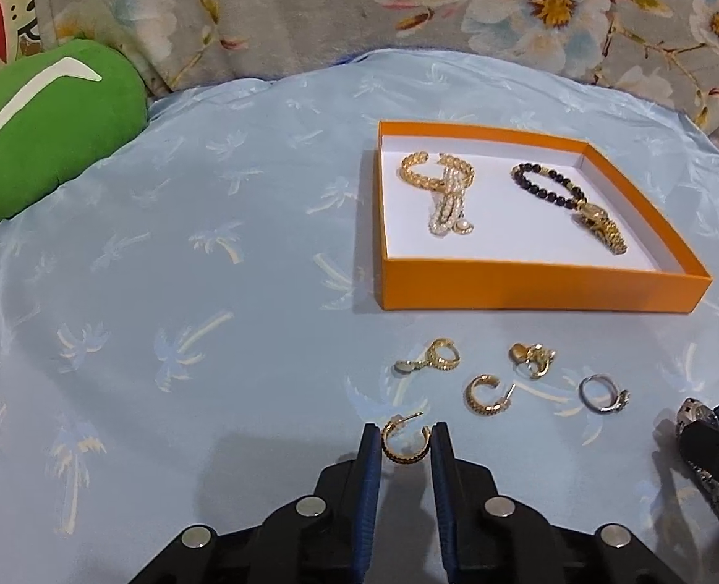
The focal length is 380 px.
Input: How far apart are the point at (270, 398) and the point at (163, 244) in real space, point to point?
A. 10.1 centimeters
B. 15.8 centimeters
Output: B.
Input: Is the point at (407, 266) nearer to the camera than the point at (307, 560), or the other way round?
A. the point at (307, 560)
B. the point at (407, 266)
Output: A.
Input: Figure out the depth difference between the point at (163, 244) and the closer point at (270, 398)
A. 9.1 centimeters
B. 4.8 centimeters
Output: A.
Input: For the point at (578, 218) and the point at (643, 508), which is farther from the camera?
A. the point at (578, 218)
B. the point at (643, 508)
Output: A.
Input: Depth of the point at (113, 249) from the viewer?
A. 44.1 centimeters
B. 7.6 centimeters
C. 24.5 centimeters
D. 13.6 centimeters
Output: C.
